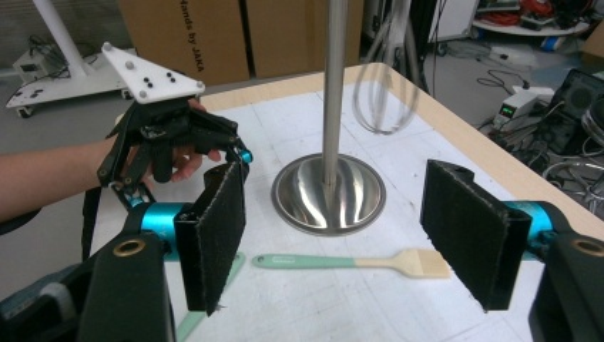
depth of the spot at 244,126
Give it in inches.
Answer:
20.9 in
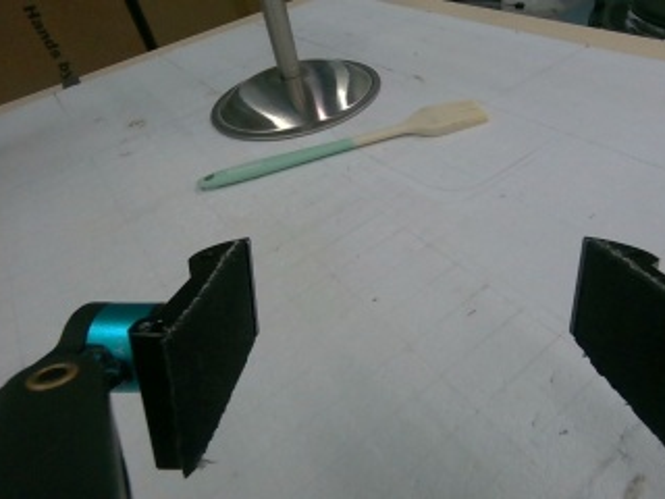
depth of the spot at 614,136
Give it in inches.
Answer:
10.5 in
